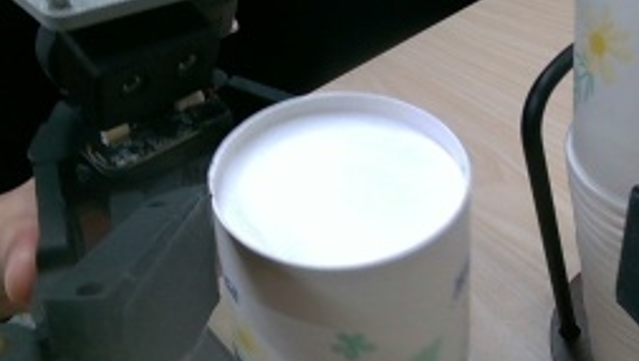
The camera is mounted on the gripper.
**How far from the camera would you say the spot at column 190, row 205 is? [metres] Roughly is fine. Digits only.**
0.10

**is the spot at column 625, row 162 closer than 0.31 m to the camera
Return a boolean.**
true

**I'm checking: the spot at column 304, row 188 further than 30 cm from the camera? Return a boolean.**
false

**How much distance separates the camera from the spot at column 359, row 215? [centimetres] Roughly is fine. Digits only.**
10

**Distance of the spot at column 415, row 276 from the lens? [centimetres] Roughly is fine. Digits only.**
10

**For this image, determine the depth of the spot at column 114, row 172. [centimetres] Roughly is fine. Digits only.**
17

